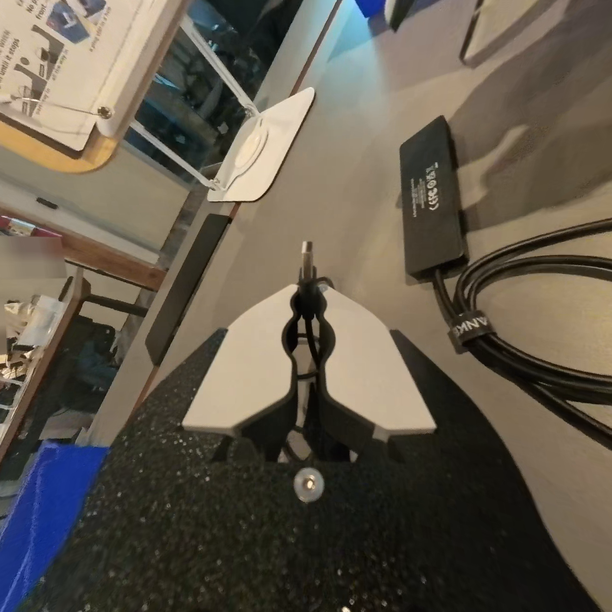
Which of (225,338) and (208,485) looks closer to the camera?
(208,485)

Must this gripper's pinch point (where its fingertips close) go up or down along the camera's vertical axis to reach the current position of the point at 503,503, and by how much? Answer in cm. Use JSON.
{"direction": "down", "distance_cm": 4.8}

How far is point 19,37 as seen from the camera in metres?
0.247

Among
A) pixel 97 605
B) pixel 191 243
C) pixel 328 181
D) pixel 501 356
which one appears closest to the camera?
pixel 97 605

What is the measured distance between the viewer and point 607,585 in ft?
0.264

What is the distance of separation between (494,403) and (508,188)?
113 mm

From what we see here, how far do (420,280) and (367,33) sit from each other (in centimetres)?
32.9

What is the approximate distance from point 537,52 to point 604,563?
24.8 centimetres

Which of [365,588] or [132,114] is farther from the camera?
[132,114]

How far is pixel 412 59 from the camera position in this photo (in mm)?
227

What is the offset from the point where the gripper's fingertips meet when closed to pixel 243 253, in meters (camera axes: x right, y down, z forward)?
(-0.079, -0.056, 0.175)

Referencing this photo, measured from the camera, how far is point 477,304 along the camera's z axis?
131mm

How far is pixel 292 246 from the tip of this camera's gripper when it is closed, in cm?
12.2

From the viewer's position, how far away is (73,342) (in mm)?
1343

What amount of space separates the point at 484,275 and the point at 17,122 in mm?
432

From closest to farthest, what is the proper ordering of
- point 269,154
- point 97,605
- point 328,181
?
point 97,605 < point 328,181 < point 269,154

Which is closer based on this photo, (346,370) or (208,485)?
(208,485)

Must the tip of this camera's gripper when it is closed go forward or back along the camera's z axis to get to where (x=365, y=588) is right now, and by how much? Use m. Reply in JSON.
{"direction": "back", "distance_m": 0.106}

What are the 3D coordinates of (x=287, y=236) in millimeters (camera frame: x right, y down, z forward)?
(-19, -72, 266)

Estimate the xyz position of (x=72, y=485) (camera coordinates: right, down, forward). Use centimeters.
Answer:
(-17.7, 13.6, 19.5)

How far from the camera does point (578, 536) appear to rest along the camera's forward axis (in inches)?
3.44

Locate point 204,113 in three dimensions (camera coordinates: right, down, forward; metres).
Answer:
(-0.946, -1.801, 2.400)

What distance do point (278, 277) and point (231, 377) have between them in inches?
7.25

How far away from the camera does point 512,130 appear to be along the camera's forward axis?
0.484 ft

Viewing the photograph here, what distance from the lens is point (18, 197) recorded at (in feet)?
8.169

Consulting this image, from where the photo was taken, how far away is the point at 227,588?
0.038 meters

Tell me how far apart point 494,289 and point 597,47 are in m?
0.138
